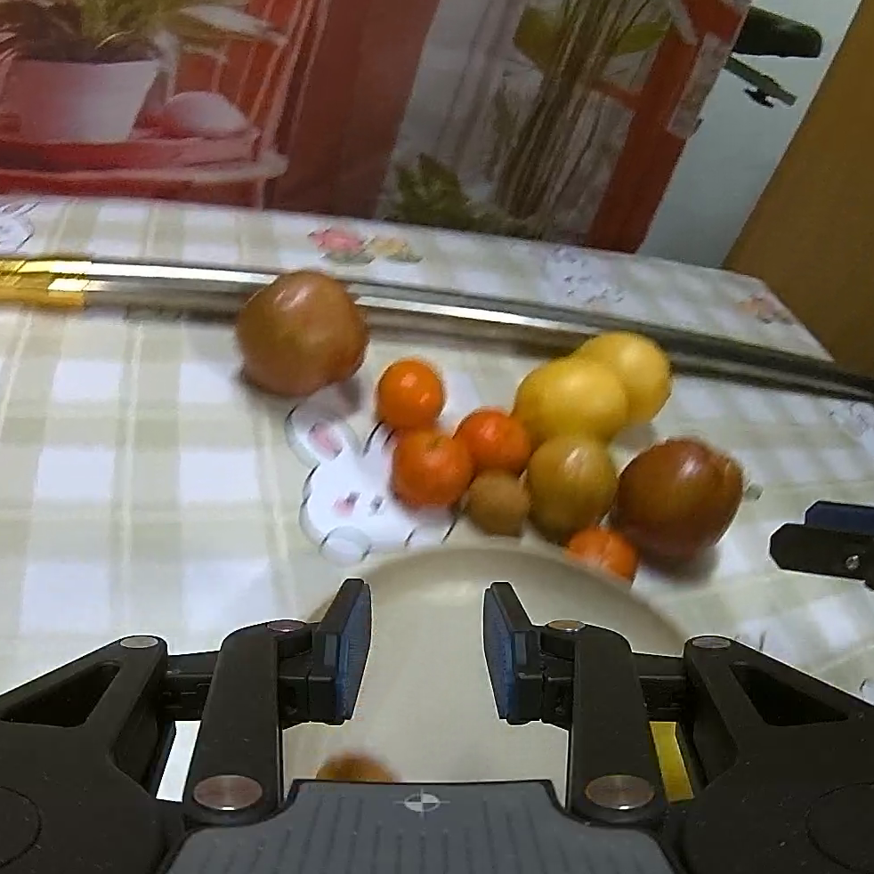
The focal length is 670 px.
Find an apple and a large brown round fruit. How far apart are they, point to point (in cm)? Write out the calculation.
Apple: pixel (681, 497), depth ≈ 30.5 cm
Large brown round fruit: pixel (303, 333), depth ≈ 30.6 cm
Gap across the image ≈ 19.7 cm
Depth gap = 30.6 − 30.5 = 0.1 cm
Total distance = √(gap across the image² + depth gap²) = √(19.7² + 0.1²) = 19.7 cm
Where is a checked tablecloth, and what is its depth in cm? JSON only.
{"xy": [36, 506], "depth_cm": 24.7}
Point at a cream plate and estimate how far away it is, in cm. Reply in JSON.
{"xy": [436, 613], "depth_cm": 26.1}
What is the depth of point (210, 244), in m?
0.424
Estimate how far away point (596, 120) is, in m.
0.709
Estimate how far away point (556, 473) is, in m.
0.306
